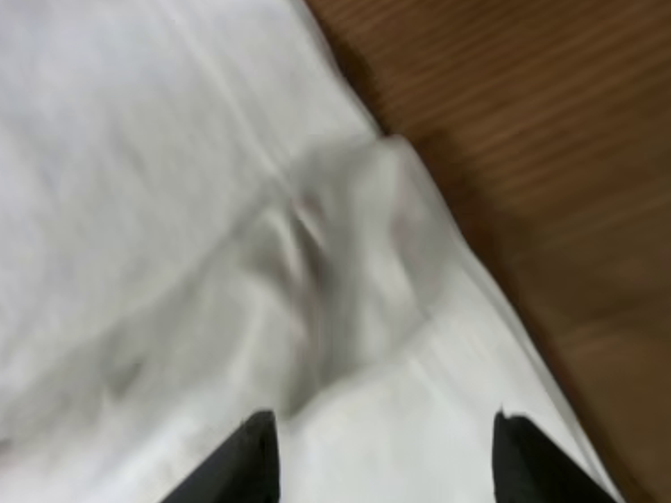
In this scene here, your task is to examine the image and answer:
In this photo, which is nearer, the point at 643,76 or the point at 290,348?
the point at 643,76

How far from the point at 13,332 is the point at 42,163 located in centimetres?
5.2

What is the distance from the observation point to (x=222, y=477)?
7.2cm

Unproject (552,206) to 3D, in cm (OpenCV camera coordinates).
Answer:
(4.7, -1.0, 12.2)

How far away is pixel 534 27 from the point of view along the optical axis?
0.112 metres

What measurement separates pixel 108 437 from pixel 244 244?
7.8cm

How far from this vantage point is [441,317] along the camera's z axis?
0.451 feet

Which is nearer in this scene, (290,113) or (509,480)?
(509,480)

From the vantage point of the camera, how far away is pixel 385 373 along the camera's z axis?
0.146m

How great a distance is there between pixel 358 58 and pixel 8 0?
0.287 ft

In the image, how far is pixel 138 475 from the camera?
0.590 ft

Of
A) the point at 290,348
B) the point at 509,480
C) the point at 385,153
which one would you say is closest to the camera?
the point at 509,480

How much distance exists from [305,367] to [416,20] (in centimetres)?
8.8

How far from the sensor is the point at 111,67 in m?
0.142

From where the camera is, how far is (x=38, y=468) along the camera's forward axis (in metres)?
0.190

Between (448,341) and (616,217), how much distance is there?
0.158 ft

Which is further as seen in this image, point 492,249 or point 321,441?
point 321,441

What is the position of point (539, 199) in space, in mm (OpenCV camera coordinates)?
(44, -11, 122)

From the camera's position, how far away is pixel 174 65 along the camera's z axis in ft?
0.450

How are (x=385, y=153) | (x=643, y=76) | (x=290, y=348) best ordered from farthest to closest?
(x=290, y=348) → (x=385, y=153) → (x=643, y=76)

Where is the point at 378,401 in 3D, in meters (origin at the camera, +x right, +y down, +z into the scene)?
(0.011, 0.038, 0.149)

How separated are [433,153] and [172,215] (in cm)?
6.8

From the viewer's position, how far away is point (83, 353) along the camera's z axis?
17.2cm
